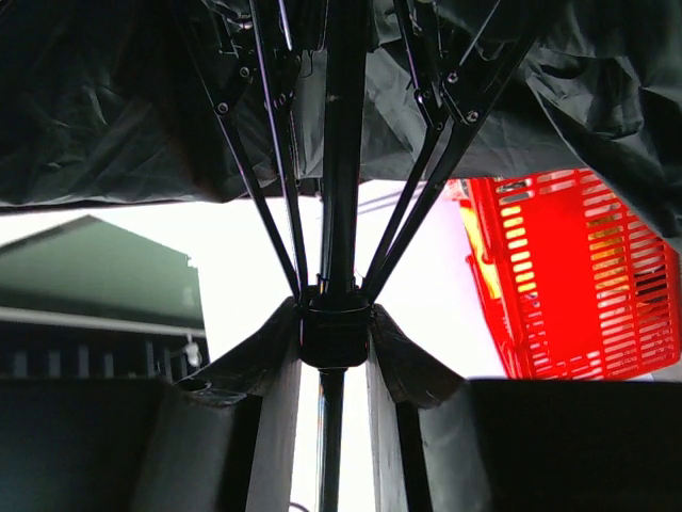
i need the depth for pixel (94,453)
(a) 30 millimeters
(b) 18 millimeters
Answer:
(a)
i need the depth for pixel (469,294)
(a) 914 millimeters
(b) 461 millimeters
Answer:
(a)
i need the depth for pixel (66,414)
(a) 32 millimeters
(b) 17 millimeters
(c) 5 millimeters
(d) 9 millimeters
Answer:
(a)
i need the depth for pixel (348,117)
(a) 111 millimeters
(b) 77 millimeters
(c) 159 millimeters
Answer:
(a)
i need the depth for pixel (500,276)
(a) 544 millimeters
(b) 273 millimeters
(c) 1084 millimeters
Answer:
(a)
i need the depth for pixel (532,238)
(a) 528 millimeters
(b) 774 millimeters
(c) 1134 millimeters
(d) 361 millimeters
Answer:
(a)
